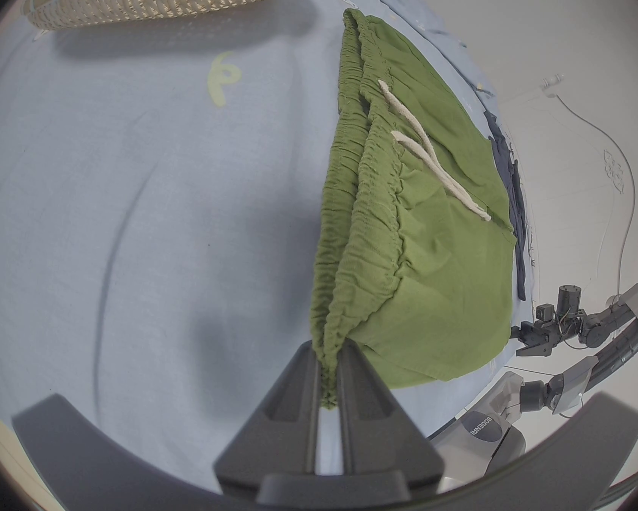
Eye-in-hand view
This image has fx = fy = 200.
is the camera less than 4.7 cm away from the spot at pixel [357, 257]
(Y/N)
N.

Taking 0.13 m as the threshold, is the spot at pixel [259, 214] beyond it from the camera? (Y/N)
N.

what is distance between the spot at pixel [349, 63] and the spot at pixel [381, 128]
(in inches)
3.8

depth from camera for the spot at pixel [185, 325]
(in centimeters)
7.6

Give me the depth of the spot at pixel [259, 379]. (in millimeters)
88

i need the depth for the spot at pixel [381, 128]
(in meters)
0.112

